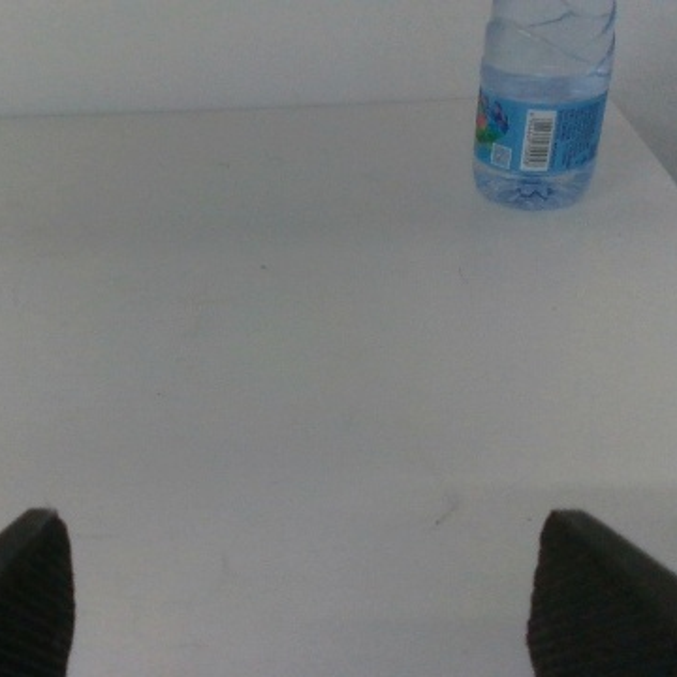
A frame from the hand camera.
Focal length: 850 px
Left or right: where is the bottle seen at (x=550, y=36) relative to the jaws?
Right
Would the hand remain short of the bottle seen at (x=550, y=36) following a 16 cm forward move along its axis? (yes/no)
Yes
